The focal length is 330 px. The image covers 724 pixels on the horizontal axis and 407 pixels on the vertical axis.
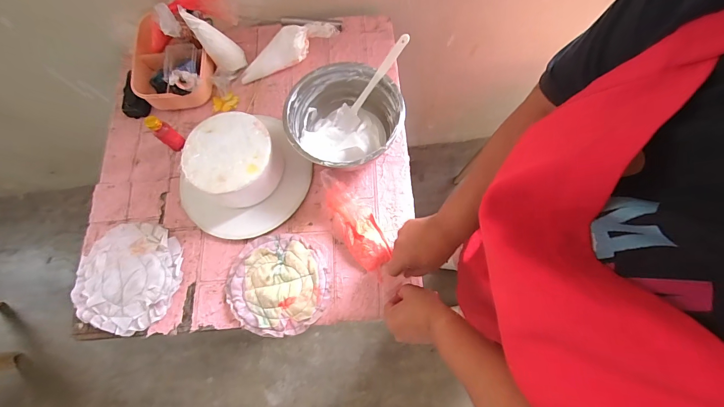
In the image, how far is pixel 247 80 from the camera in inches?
26.63

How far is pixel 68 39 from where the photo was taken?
31.21 inches

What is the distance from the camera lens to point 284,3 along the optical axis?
73.3cm

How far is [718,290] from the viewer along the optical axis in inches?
5.82

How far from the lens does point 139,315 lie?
541mm

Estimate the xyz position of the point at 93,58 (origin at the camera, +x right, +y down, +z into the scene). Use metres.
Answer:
(-0.691, -0.373, 0.844)

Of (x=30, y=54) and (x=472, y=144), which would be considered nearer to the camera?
(x=30, y=54)

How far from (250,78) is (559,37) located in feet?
2.539

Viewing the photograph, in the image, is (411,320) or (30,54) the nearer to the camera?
(411,320)

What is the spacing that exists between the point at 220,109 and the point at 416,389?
101.8cm

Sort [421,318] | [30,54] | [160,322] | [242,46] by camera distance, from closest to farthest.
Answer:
[421,318] < [160,322] < [242,46] < [30,54]

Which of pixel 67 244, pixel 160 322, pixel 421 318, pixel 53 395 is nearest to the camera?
pixel 421 318

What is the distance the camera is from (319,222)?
579 millimetres

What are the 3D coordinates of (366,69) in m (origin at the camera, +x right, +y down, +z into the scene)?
(0.007, -0.227, 0.558)

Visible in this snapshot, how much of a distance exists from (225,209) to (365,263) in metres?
0.267

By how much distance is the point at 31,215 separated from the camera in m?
1.378

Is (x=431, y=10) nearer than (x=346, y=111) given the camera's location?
No

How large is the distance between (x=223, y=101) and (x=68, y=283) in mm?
1214

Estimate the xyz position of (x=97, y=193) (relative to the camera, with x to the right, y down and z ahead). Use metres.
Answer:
(-0.507, -0.019, 0.629)

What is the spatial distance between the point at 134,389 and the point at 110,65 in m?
1.068

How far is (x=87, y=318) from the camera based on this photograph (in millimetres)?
544

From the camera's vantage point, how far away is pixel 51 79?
86.2 centimetres

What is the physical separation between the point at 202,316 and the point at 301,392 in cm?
72.5
